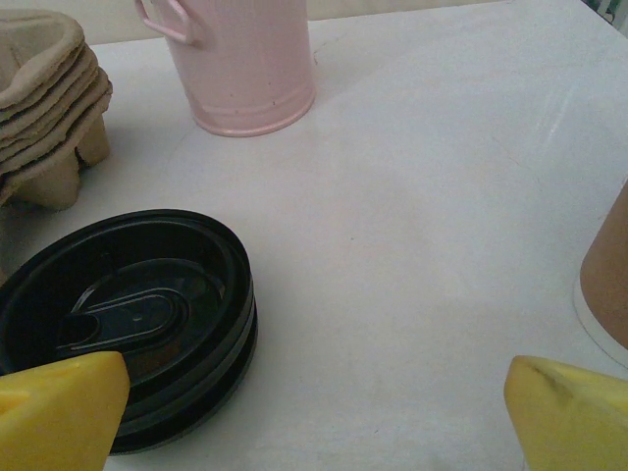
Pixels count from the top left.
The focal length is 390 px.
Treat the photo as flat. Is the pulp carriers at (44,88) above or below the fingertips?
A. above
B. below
A
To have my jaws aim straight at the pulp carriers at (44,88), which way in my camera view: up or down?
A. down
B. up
B
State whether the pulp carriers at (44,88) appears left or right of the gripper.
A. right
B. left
B
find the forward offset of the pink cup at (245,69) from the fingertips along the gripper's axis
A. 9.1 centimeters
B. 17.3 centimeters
B
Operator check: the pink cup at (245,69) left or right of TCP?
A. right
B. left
B
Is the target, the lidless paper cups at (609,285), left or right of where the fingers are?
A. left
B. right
B
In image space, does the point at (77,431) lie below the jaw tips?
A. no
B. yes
B
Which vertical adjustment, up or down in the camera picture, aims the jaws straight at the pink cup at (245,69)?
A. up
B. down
A
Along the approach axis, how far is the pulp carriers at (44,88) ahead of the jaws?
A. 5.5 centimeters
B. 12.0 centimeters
B
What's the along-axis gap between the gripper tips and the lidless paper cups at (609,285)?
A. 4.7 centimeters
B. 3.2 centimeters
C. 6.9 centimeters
A
